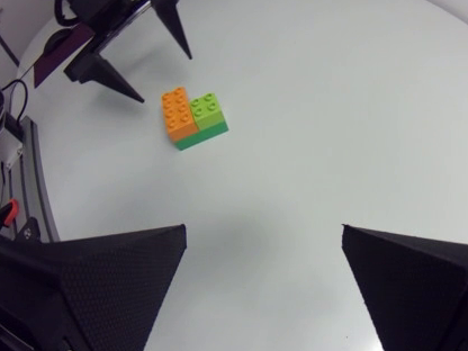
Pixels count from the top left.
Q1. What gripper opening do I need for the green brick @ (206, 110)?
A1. Around 29 mm.

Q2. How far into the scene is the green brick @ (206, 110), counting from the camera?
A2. Around 269 mm.

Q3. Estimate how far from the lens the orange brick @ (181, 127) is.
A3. Around 263 mm.

